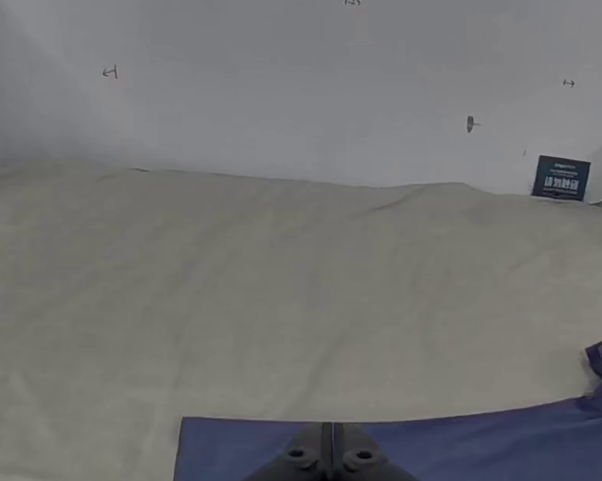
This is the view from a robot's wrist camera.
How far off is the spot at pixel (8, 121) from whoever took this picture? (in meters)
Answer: 1.167
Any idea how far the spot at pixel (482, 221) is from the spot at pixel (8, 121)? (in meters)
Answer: 1.391
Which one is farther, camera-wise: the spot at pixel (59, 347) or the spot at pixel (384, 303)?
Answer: spot at pixel (384, 303)
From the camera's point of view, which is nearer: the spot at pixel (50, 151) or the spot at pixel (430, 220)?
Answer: spot at pixel (430, 220)
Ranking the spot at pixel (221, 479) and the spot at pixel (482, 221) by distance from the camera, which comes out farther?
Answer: spot at pixel (482, 221)
